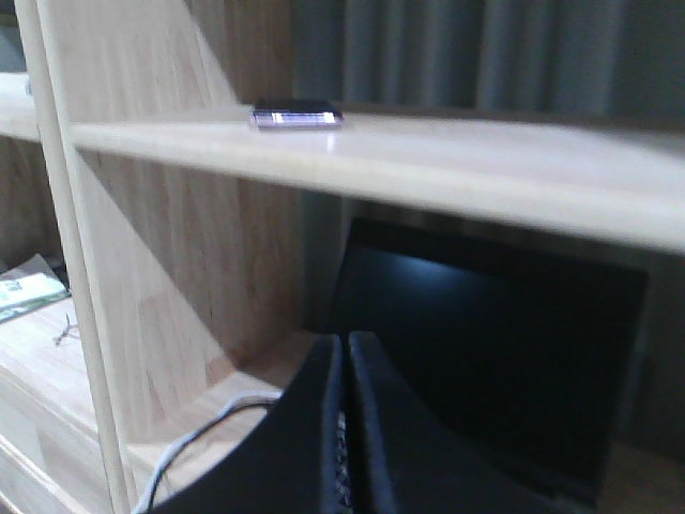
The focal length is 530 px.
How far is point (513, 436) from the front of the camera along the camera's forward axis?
50.4cm

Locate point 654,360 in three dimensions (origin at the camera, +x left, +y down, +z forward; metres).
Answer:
(-0.327, 0.126, 0.561)

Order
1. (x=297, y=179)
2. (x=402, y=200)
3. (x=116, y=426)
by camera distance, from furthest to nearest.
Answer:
(x=116, y=426)
(x=297, y=179)
(x=402, y=200)

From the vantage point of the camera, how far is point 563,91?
548mm

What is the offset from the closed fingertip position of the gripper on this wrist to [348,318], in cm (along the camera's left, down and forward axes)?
(-0.5, 6.0, 48.9)

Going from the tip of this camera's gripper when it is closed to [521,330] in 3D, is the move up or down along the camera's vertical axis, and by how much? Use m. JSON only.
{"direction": "down", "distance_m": 0.056}

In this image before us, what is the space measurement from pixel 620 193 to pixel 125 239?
431mm

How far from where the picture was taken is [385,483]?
64mm

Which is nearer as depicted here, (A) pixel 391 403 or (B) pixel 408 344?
(A) pixel 391 403

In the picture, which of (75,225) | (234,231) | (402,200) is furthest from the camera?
(234,231)

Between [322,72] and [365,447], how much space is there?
64.3cm

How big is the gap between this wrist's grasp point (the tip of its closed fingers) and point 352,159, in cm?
19.8

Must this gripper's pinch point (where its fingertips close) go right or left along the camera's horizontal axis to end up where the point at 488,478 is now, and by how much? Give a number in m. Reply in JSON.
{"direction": "right", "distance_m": 0.018}

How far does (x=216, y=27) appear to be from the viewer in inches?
21.82

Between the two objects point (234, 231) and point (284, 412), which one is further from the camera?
point (234, 231)

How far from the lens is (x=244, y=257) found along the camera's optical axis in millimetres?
648

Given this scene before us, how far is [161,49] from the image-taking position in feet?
1.644

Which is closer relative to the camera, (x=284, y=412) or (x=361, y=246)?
(x=284, y=412)

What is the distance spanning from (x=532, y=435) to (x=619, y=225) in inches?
13.29

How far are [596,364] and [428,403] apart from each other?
0.168m

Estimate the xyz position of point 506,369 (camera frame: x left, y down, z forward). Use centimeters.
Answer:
(-15.8, 12.5, 51.4)

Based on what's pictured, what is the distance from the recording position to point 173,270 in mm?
560

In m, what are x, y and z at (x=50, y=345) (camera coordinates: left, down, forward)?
(0.415, 0.148, 0.753)

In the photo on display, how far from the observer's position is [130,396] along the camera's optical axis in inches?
21.61

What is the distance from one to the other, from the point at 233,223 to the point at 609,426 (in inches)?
17.09

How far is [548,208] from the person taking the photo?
0.773 ft

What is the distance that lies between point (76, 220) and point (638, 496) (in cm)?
56.9
